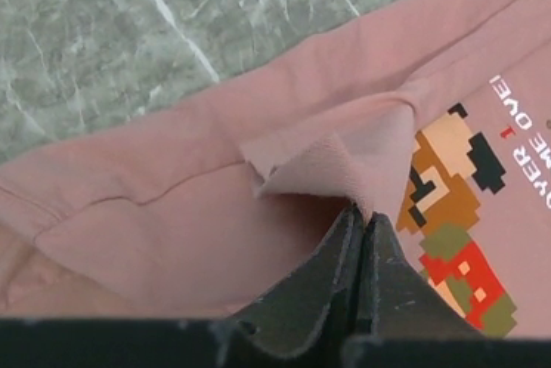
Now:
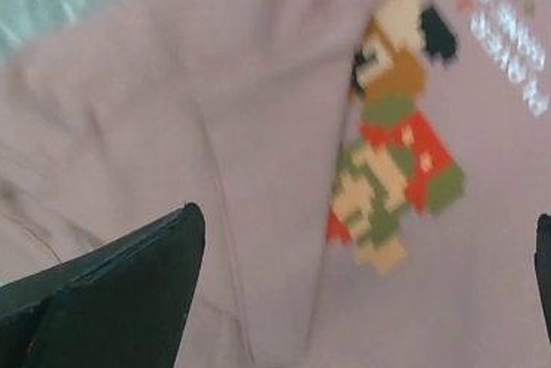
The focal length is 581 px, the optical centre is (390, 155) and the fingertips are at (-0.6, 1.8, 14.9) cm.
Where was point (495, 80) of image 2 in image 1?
[536, 206]
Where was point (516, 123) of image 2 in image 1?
out of view
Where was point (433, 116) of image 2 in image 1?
[485, 244]
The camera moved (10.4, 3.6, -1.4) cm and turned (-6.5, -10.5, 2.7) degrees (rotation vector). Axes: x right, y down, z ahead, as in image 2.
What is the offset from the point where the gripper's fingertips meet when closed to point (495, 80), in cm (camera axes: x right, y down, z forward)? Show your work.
In image 1: (536, 206)
Lens distortion: small
Without the rotation = (536, 206) rotated by (6.5, 10.5, -2.7) degrees = (656, 131)
Shift in x = 656 - 495 = 161 px
Pixels from centre = 656 - 390 = 266 px
Depth = (focal length × move right - pixels from centre × move ahead) / shift = (581 × 10.4 - 266 × (-1.4)) / 161 = (6042.4 - (-372.4)) / 161 = 6414.8 / 161 = 39.8 cm
Right of the camera = (x - centre x) × depth / focal length = (495 - 390) × 39.8 / 581 = 7.2 cm
Down from the camera = (y - centre y) × depth / focal length = (80 - 155) × 39.8 / 581 = -5.1 cm
From the fingertips = (right, down, depth) - fingertips = (7.2, -5.1, 39.8) - (-0.6, 1.8, 14.9) = (7.8, -6.9, 24.9) cm
Between the fingers? no
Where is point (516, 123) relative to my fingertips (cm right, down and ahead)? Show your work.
In image 1: out of view, so can't triangulate
Estimated depth ≈ 39.5 cm
Right of the camera = (x - centre x) × depth / focal length = (516 - 390) × 39.5 / 581 = 8.6 cm
Down from the camera = (y - centre y) × depth / focal length = (123 - 155) × 39.5 / 581 = -2.2 cm
From the fingertips = (right, down, depth) - fingertips = (8.6, -2.2, 39.5) - (-0.6, 1.8, 14.9) = (9.2, -4.0, 24.6) cm
Between the fingers? no
